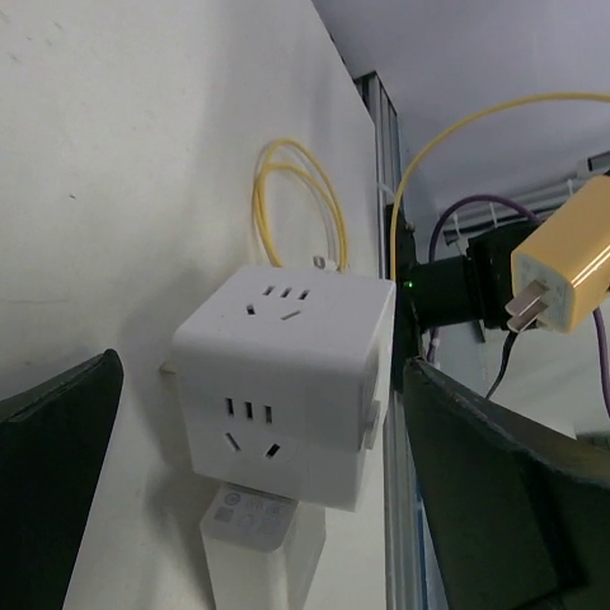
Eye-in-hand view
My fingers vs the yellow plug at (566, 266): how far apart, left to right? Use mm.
104 mm to the right, approximately.

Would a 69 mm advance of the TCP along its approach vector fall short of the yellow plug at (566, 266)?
Nope

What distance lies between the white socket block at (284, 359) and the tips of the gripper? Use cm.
About 1.1 cm straight-line.

